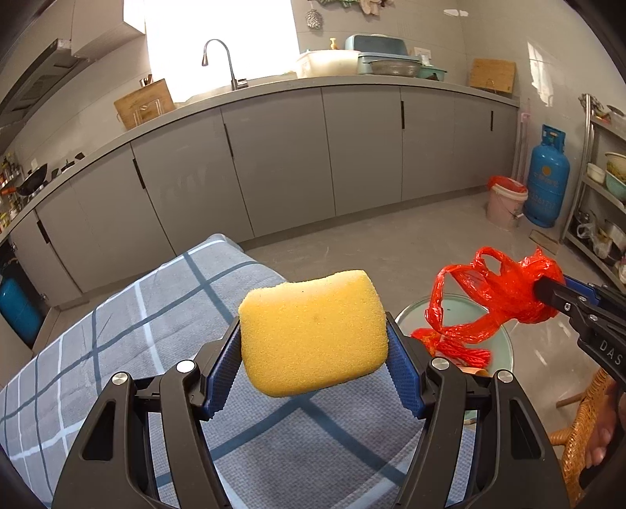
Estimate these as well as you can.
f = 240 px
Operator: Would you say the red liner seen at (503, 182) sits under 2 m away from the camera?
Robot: yes
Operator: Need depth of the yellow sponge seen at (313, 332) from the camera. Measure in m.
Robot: 0.101 m
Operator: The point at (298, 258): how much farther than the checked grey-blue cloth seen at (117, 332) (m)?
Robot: 0.886 m
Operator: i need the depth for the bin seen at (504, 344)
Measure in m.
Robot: 0.275 m
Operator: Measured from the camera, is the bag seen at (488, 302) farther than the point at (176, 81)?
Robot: no
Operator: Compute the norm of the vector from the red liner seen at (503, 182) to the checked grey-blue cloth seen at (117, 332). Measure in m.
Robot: 1.707 m
